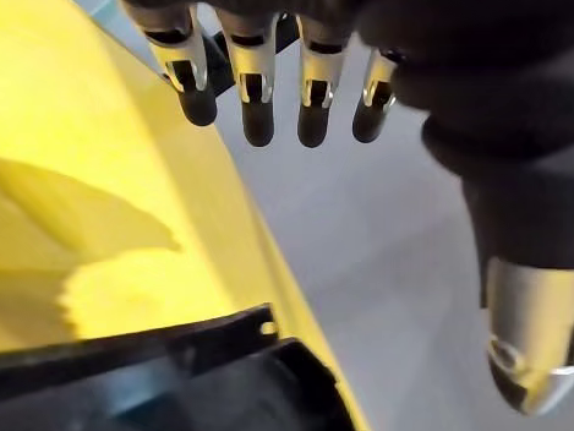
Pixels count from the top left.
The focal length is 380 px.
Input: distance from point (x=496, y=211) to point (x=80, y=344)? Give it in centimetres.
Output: around 12.3 cm
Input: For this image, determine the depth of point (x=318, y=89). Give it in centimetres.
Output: around 20.3 cm
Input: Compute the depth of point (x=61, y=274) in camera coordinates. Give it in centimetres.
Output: around 16.3 cm
